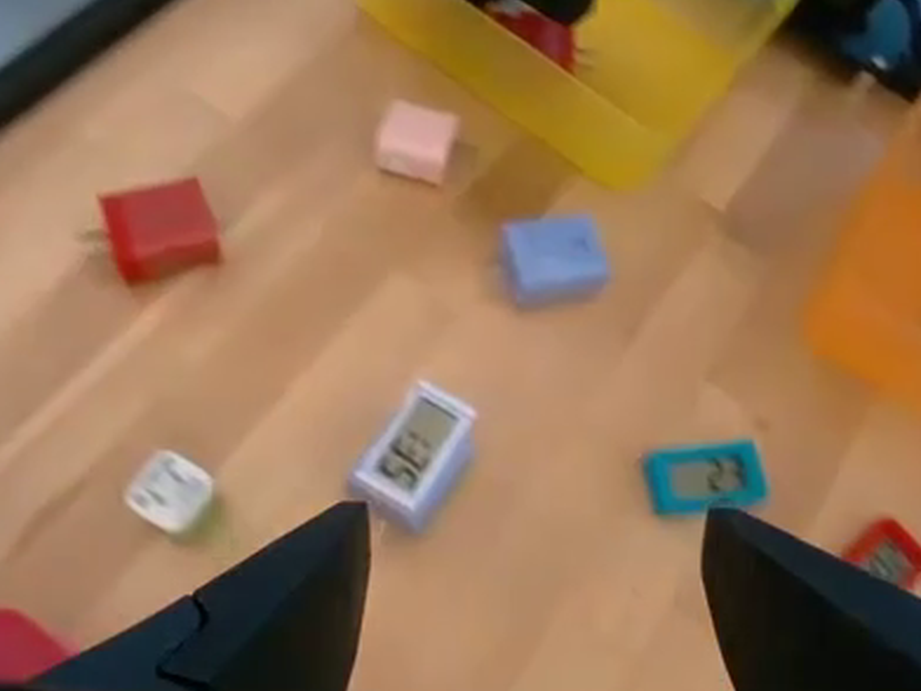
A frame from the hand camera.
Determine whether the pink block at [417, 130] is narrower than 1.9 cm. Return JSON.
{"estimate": false}

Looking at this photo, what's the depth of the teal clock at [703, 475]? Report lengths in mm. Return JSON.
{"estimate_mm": 421}

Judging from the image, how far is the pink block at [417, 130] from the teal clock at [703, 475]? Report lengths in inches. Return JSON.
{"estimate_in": 10.5}

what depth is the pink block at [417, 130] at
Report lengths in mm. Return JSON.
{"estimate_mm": 463}

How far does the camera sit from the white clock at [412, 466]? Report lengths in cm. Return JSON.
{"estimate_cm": 37.3}

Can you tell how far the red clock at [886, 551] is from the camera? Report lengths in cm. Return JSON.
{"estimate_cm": 41.8}

